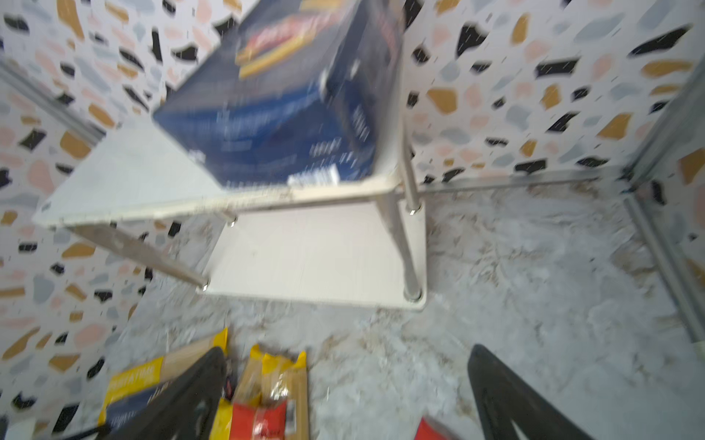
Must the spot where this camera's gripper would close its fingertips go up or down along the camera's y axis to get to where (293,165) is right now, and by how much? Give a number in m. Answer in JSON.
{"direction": "up", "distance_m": 0.081}

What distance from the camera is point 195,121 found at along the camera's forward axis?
147mm

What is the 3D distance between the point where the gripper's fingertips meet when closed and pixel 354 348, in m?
0.39

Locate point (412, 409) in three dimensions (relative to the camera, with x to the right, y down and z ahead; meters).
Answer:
(0.099, 0.269, 0.371)

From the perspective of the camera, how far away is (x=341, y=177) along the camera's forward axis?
6.43 inches

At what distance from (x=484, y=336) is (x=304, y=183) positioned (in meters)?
0.38

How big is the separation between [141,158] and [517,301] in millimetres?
580

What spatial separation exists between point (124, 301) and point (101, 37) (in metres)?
0.64

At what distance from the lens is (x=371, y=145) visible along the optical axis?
0.15 meters

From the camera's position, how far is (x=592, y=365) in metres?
0.33

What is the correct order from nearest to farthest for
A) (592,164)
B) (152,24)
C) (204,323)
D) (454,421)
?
1. (454,421)
2. (152,24)
3. (592,164)
4. (204,323)

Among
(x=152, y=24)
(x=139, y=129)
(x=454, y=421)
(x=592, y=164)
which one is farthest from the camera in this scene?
(x=592, y=164)

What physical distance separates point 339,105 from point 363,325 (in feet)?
1.36

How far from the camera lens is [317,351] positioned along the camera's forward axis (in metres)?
0.46

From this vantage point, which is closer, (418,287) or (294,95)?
(294,95)

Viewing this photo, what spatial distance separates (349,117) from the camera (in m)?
0.13

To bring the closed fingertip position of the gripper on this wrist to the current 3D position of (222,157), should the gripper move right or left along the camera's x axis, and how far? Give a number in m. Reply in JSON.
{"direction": "left", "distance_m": 0.082}

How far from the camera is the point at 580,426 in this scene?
308 millimetres

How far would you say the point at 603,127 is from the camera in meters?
0.43

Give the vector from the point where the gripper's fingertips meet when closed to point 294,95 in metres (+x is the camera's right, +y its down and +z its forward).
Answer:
(-0.024, -0.106, 0.025)

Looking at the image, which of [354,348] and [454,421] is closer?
[454,421]

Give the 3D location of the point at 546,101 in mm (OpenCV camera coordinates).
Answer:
(334, -181, 412)

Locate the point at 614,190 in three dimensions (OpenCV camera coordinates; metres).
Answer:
(0.480, -0.046, 0.442)

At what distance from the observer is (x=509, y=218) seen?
476 millimetres

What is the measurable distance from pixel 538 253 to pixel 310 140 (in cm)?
46.7

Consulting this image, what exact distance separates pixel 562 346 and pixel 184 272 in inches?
26.17

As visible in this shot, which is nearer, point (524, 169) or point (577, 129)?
point (577, 129)
